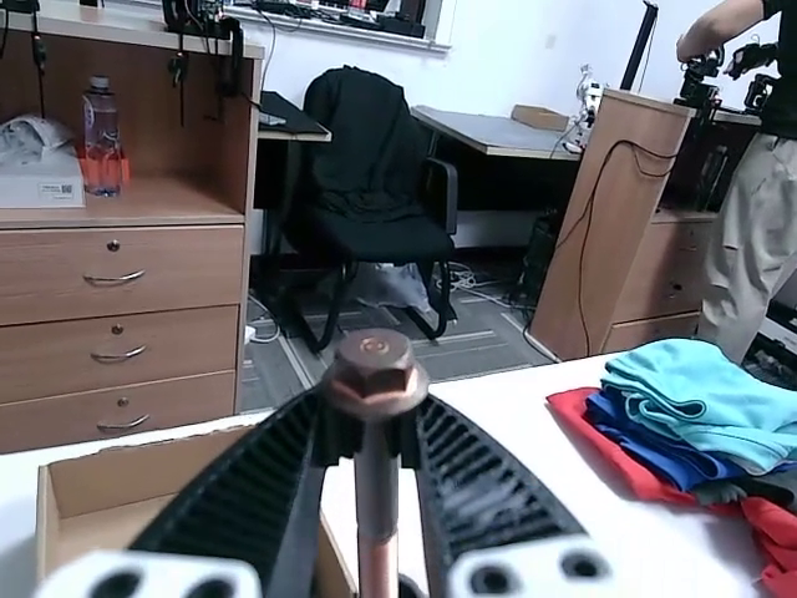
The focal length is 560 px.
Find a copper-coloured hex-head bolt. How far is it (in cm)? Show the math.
Position in the image: (375, 380)
Edges: (335, 355), (424, 397)
Size in pixels = √((424 - 335)² + (397 - 355)²) = 98 px
True size ≈ 2.1 cm
Distance = focal length · true size / size in pixels = 560 · 2.1 / 98 = 12.0 cm
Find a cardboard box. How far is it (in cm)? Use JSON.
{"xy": [97, 498], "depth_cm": 38.1}
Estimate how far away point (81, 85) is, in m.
1.140
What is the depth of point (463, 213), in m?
2.682
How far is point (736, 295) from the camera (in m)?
1.674
